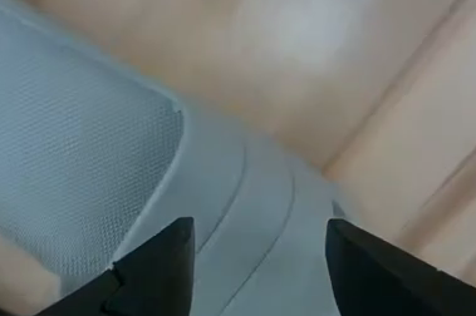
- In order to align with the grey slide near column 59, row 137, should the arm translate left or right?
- Left
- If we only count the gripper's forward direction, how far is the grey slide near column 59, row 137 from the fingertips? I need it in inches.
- 2.2 inches
